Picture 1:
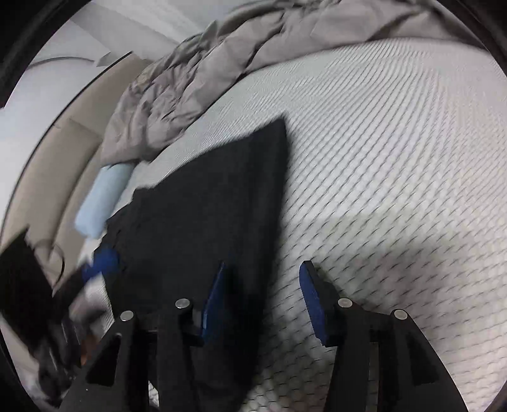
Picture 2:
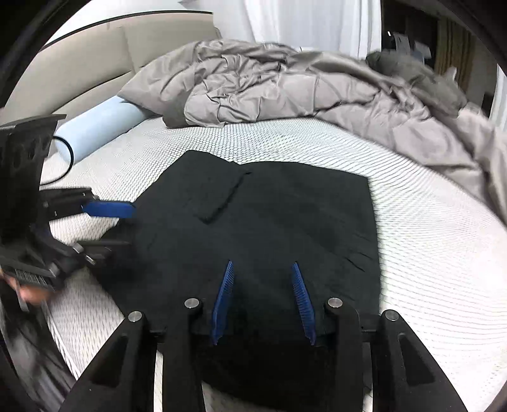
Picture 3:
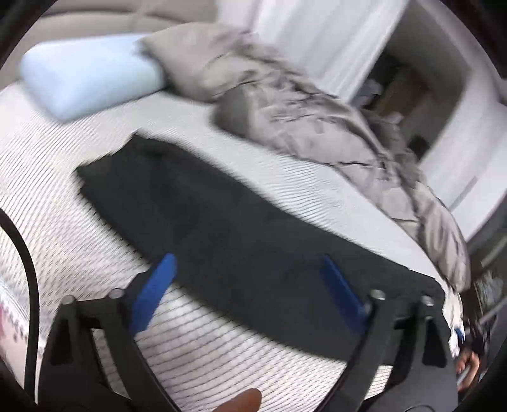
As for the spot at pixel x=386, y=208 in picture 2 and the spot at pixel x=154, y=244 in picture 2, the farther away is the spot at pixel x=386, y=208 in picture 2.
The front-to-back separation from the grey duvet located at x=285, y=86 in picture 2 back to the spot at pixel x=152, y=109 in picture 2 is 4.5 in.
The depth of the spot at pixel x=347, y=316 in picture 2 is 2.4 in.
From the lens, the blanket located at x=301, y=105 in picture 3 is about 29.5 in away.
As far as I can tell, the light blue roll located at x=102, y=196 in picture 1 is 25.7 in from the camera.
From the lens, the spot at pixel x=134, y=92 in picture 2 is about 21.8 in away.
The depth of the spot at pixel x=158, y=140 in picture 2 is 18.8 in.
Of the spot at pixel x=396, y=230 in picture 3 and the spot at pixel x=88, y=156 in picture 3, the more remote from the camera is the spot at pixel x=396, y=230 in picture 3.
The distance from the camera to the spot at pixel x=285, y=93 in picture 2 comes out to 19.0 in.
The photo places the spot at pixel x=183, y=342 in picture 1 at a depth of 2.1 in.
